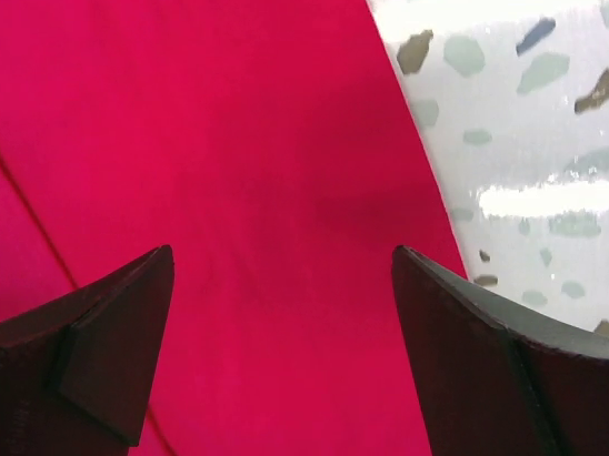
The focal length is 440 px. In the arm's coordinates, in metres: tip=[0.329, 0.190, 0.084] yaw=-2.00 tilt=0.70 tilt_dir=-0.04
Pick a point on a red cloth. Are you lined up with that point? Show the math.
Red cloth: pixel (135, 92)
Where the gripper would land, going straight down: (326, 209)
Error right in the image ≈ -0.099 m
Error up in the image ≈ 0.056 m
Image right, in the arm's axes = (cos(yaw), sin(yaw)) = (cos(-2.00), sin(-2.00)) = (-0.416, -0.909)
Image up, in the arm's axes = (-sin(yaw), cos(yaw)) = (0.909, -0.416)
Move = error right * image right + error up * image up = -0.099 * (-0.416, -0.909) + 0.056 * (0.909, -0.416) = (0.092, 0.067) m
New position = tip + move = (0.329, 0.190) + (0.092, 0.067) = (0.421, 0.257) m
Length of the move = sqrt(0.092^2 + 0.067^2) = 0.114 m
Lined up (within 0.02 m)? 0.114 >= 0.02, so no
